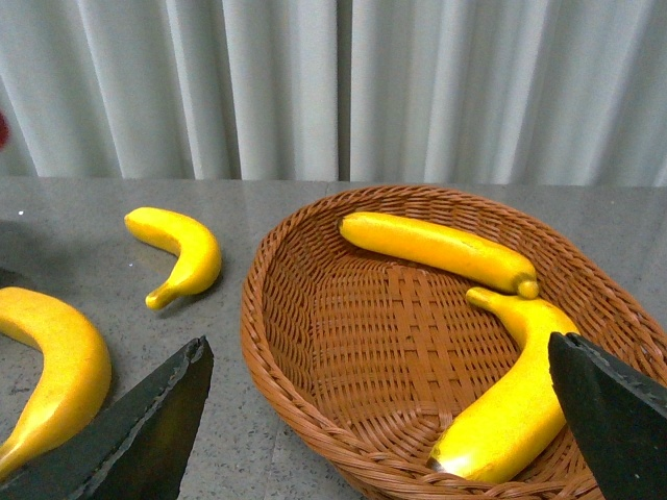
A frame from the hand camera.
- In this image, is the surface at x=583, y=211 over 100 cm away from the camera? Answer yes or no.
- no
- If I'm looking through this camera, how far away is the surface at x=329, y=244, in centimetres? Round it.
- 40 cm
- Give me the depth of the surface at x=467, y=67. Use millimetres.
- 571 mm
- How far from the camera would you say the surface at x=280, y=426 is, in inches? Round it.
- 10 in
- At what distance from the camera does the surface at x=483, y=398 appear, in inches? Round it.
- 9 in
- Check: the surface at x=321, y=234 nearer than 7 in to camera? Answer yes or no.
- no
